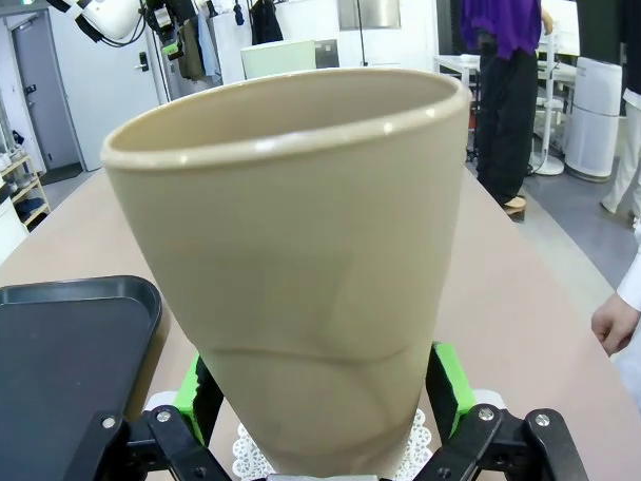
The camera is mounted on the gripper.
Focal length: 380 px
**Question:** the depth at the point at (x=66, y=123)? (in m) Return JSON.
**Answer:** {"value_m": 3.505}

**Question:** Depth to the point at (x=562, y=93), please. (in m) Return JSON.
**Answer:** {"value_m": 2.283}

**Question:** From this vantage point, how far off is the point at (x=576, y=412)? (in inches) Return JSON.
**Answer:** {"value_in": 6.0}

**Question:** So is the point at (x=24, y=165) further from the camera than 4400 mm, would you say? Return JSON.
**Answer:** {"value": false}

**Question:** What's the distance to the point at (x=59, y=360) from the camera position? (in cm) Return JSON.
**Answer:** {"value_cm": 22.1}

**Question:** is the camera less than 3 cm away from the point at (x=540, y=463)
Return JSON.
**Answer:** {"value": false}

